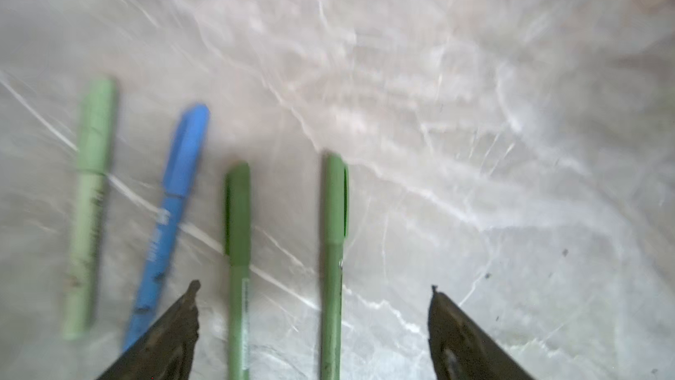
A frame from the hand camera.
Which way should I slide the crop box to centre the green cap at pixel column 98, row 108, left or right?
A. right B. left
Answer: B
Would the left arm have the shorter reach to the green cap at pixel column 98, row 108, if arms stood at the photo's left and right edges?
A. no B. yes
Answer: B
